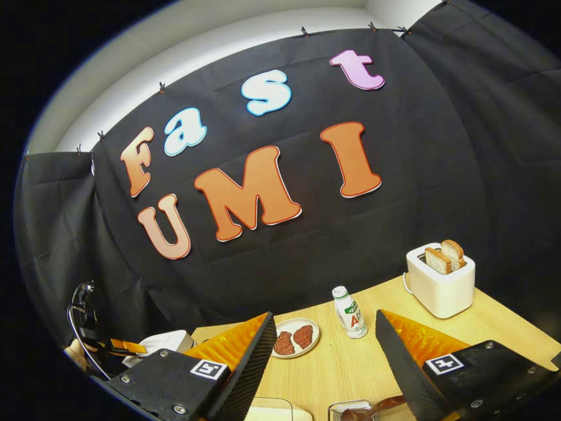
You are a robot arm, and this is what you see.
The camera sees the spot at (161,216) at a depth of 91.4 cm.
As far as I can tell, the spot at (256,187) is 78.2 cm from the camera.
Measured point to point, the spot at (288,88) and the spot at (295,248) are 73.1 cm apart.
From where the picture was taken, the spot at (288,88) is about 73.4 cm away.
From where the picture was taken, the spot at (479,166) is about 62.0 cm away.
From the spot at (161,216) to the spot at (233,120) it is 58.9 cm.
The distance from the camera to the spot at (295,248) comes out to 78.8 cm.
